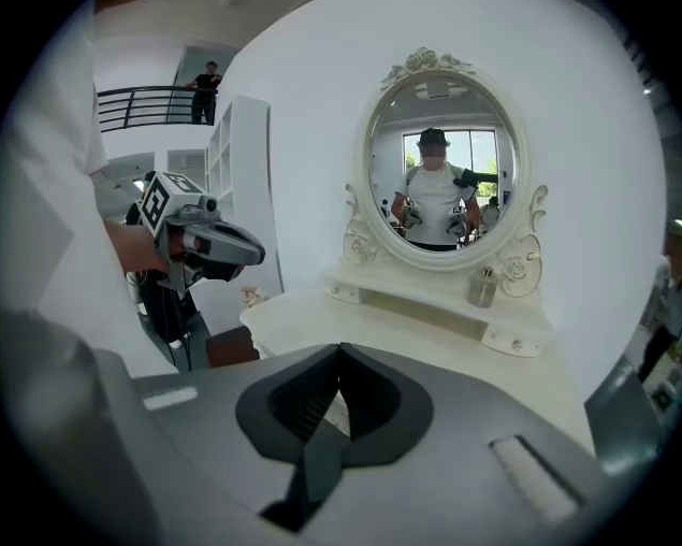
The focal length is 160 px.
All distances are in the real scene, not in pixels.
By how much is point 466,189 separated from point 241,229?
577 millimetres

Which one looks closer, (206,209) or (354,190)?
(206,209)

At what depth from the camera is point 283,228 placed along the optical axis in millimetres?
1021

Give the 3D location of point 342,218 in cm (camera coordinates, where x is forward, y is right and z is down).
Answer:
(66.8, 0.4, -23.1)

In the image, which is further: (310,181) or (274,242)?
(274,242)

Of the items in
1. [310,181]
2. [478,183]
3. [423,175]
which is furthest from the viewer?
[310,181]

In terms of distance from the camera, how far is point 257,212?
96.8 cm

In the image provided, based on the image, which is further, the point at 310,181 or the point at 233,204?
the point at 233,204

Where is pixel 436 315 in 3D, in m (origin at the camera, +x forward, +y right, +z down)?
(0.476, 0.311, 0.140)

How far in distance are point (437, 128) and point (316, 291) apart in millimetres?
740

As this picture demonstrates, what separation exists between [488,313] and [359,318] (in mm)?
361

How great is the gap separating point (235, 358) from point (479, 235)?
116.0 cm

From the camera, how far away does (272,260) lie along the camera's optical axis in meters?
1.14

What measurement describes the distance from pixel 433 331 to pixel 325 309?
0.35 meters

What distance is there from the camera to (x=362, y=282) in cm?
52.8

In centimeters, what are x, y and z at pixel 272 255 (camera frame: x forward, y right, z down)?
(113.2, -50.3, -12.8)

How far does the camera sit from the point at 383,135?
18.23 inches

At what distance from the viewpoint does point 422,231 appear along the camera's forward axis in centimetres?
49.1

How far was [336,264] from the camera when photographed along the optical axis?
2.278 feet

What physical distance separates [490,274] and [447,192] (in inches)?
10.67

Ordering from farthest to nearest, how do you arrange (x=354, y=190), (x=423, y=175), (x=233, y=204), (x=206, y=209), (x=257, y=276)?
(x=257, y=276) > (x=233, y=204) > (x=354, y=190) > (x=423, y=175) > (x=206, y=209)

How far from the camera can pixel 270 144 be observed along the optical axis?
0.88 metres

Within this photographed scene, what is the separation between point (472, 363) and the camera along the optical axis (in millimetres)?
290
